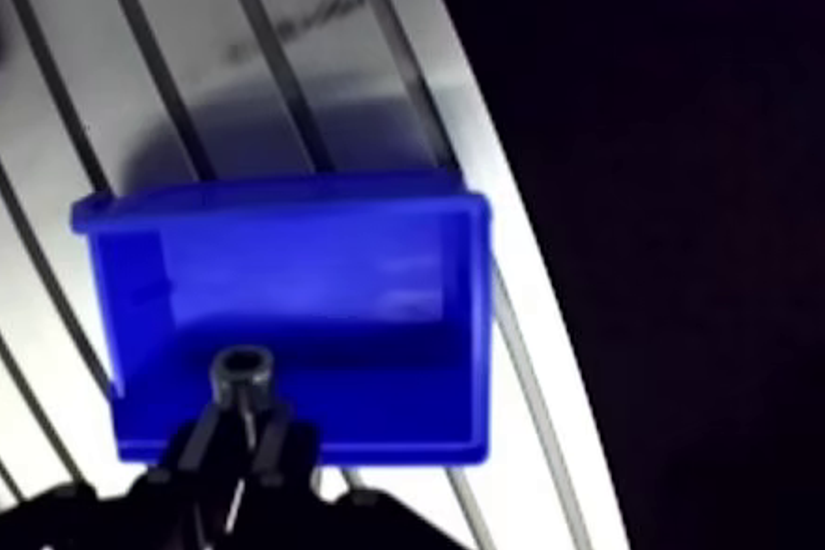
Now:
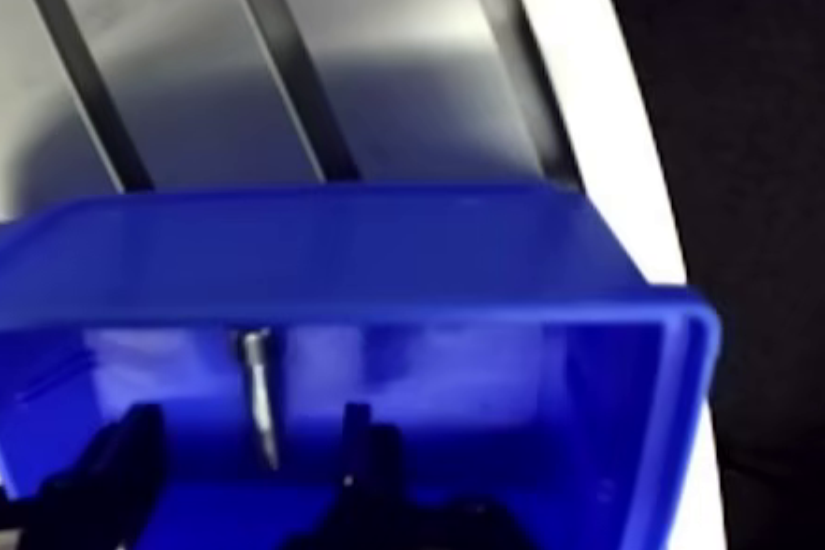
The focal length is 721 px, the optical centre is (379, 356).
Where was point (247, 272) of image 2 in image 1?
[277, 198]
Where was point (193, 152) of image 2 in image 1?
[241, 158]
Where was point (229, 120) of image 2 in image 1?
[262, 139]
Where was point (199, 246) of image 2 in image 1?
[251, 194]
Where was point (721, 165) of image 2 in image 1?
[676, 207]
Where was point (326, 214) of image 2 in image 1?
[316, 183]
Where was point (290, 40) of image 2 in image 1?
[297, 96]
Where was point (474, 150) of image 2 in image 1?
[398, 153]
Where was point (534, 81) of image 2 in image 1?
[431, 113]
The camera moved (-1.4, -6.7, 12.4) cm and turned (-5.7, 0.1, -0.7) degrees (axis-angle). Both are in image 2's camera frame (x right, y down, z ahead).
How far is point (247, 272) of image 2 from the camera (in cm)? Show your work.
In image 1: (277, 198)
Lens distortion: small
With the camera's turn undone = (277, 198) rotated by (5.7, -0.1, 0.7) degrees = (275, 120)
Shift in y = 120 - 272 = -152 px
Pixels from centre = 120 - 356 = -236 px
Depth = (focal length * move down - pixels from centre * move ahead) / shift = (721 * (-6.7) - (-236) * 12.4) / (-152) = (-4830.7 - (-2926.4)) / (-152) = -1904.3 / (-152) = 12.5 cm
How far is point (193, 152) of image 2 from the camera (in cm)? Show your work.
In image 1: (241, 158)
Lens distortion: too large to triangulate
Depth ~ 16.8 cm
